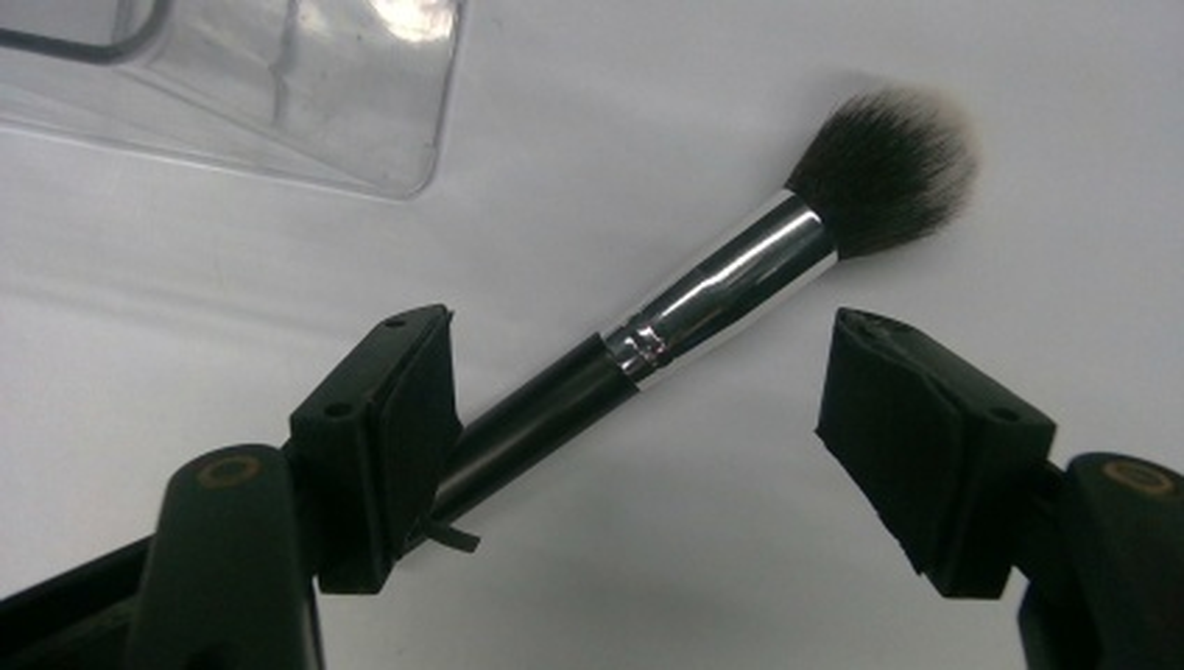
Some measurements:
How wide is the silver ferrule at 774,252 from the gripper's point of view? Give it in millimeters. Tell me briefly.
The silver ferrule at 774,252 measures 18 mm across.

